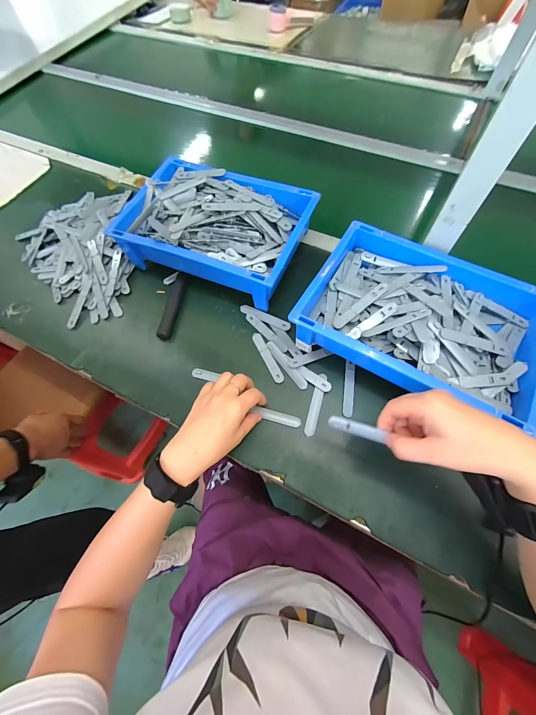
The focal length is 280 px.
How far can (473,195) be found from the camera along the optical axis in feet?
1.16

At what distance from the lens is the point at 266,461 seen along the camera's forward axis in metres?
0.38

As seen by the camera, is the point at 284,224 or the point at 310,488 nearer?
the point at 310,488

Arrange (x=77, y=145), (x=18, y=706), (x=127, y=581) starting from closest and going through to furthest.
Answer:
(x=18, y=706)
(x=127, y=581)
(x=77, y=145)

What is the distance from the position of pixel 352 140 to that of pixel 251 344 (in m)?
0.58

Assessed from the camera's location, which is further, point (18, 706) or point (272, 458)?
point (272, 458)

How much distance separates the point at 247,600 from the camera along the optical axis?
1.297ft

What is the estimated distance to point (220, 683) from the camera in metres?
0.20

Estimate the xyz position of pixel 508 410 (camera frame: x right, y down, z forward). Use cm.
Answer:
(29.2, 6.4, 34.1)

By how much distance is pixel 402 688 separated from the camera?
0.21 metres

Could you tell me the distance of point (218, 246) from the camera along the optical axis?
1.475ft

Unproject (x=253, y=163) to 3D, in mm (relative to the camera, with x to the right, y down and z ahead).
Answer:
(-85, -1113, 1613)

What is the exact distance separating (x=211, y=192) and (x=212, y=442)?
0.43 meters

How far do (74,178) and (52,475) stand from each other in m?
1.00

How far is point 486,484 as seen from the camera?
0.913 ft

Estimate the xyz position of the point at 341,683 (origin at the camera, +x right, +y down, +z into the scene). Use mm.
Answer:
(55, 243, 210)

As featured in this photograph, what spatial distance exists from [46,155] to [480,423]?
103.0 centimetres

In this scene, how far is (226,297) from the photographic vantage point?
50.1 cm

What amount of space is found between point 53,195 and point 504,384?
93.4 centimetres

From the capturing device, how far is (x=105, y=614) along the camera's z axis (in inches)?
10.99

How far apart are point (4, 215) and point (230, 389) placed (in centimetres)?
70.5

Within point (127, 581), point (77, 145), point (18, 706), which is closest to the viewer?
point (18, 706)

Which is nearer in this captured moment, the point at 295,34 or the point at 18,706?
the point at 18,706
